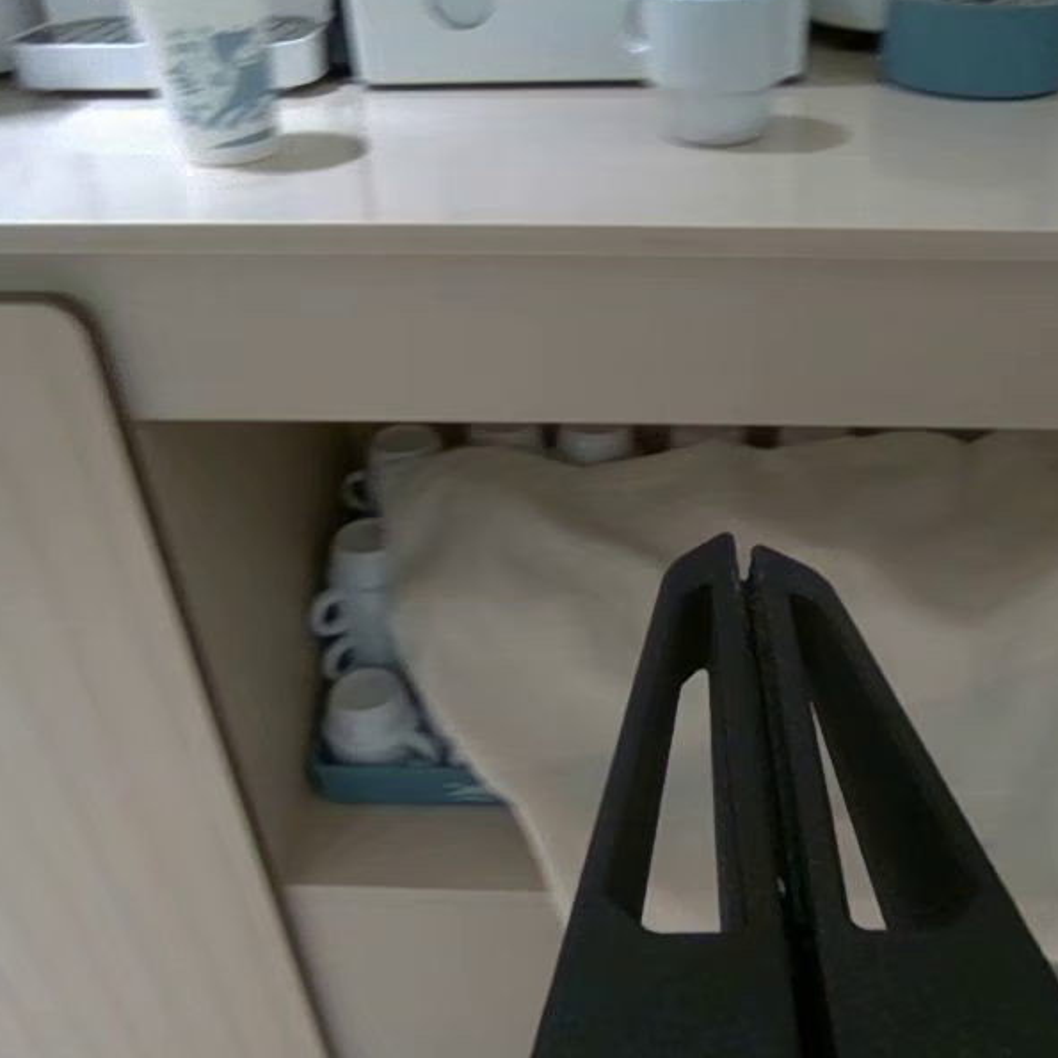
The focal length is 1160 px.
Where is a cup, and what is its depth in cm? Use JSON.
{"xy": [692, 72], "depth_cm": 60.6}
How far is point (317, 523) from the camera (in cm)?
93.6
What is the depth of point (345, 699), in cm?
90.7
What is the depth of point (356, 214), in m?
0.555
